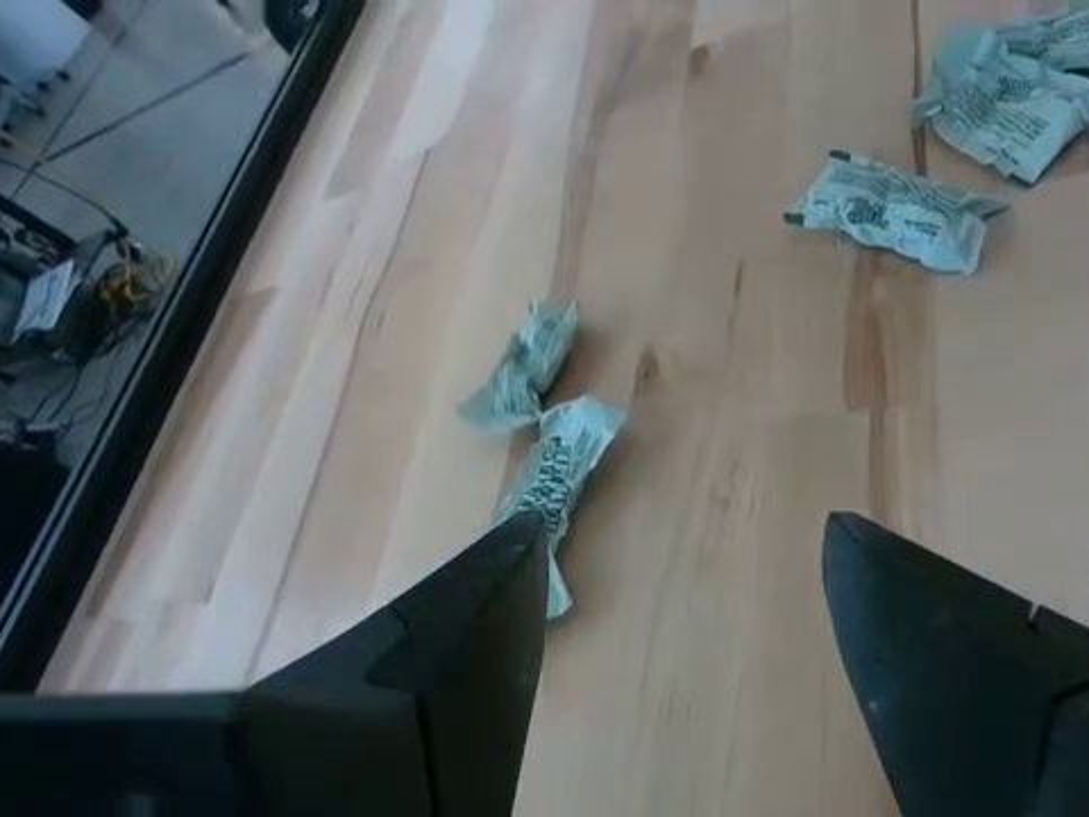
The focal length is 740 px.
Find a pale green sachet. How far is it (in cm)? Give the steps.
Pixel: (904, 214)
Edge pixels: (813, 186), (982, 240)
Span in the image = √((982 - 813)² + (240 - 186)²) = 177 px
True span ≈ 5.0 cm
Distance = focal length × true span / span in the image = 740 × 5.0 / 177 = 20.9 cm
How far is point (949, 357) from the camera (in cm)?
18.4
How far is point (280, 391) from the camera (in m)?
0.326
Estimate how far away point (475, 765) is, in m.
0.071
